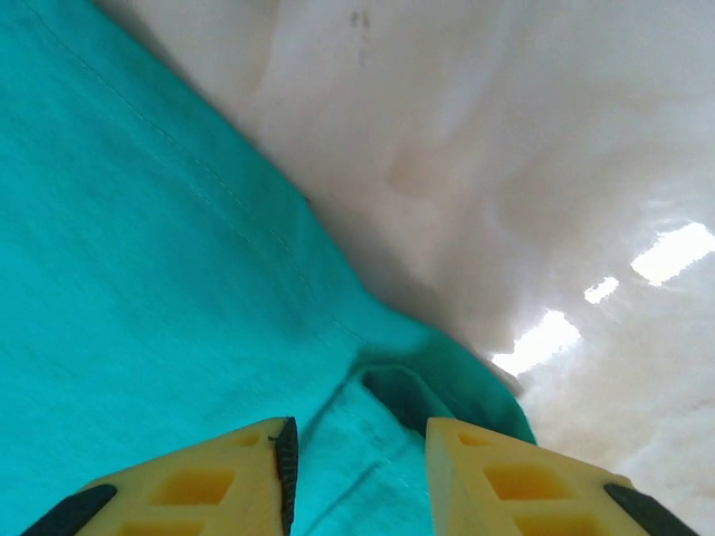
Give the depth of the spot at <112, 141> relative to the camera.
From the lens, the spot at <112, 141> is about 105 millimeters away.
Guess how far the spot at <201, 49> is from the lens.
The spot at <201, 49> sits 95 millimeters from the camera.
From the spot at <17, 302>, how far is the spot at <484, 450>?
In the real scene, the spot at <17, 302> and the spot at <484, 450> are separated by 136 millimeters, point to point.
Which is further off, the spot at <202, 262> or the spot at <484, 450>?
Depth comparison of the spot at <202, 262> and the spot at <484, 450>: the farther is the spot at <202, 262>.
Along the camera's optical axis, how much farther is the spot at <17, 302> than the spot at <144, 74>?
The depth of the spot at <17, 302> exceeds that of the spot at <144, 74> by 31 millimeters.
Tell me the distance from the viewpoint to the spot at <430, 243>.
The spot at <430, 243> lies at roughly 101 millimeters from the camera.
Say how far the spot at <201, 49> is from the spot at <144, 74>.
Between the spot at <201, 49> and the spot at <144, 74>, the distance is 15 millimeters.
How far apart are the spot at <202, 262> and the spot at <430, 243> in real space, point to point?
distance from the spot at <202, 262> to the spot at <430, 243> is roughly 58 millimeters
